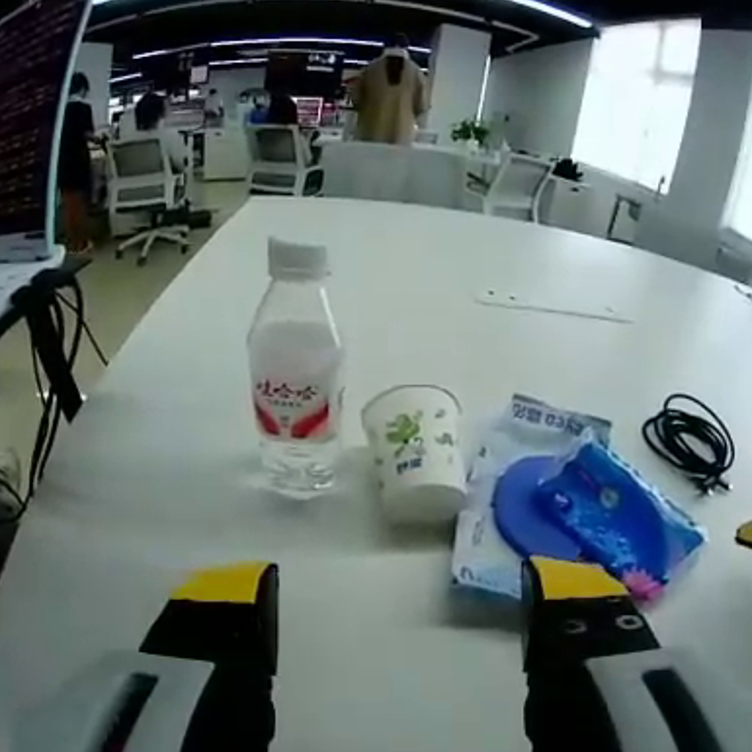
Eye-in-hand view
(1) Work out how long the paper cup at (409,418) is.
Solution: About 91 mm.
